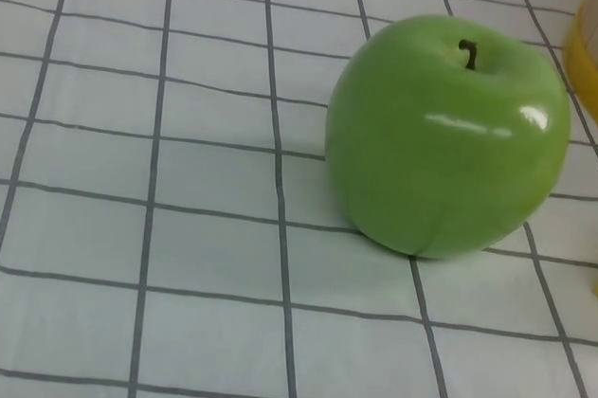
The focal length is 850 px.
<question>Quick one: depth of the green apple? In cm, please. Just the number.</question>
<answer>26.2</answer>
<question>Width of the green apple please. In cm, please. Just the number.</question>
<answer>7.7</answer>
